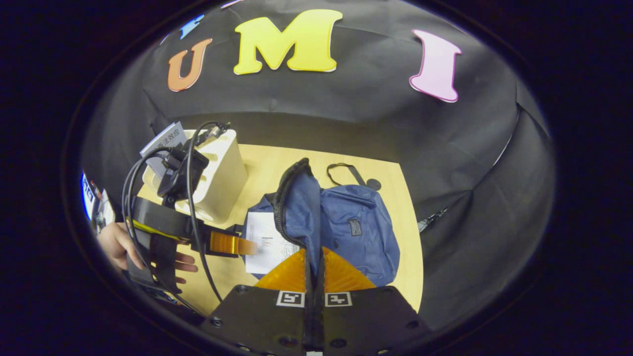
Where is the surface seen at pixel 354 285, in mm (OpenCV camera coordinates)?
(25, 63, 81)

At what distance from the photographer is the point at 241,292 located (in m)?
0.063

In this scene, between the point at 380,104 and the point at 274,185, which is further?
the point at 274,185

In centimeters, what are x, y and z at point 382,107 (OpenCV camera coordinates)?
(20.6, -29.0, 39.3)

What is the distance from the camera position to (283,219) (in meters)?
0.142

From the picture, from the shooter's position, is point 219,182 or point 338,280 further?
point 219,182

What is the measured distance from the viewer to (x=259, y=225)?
0.377 meters

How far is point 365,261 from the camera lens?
333 millimetres

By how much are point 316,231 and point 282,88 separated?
496mm

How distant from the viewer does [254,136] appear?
603 millimetres

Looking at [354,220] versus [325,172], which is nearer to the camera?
[354,220]

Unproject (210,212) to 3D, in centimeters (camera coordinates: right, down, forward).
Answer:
(-26.0, 5.6, 35.0)

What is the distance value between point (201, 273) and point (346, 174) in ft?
1.962

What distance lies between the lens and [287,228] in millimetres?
142

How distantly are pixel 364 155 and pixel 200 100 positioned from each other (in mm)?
749

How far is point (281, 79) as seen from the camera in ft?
1.243

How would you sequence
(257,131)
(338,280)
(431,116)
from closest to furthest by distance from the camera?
1. (338,280)
2. (431,116)
3. (257,131)

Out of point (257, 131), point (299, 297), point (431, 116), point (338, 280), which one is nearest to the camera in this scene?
point (299, 297)

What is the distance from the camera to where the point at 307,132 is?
1.792ft

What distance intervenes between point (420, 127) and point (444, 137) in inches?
4.38

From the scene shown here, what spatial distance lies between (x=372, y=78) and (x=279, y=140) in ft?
1.419

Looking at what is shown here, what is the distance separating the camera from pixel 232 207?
45.1 centimetres

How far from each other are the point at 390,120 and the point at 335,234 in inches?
16.63
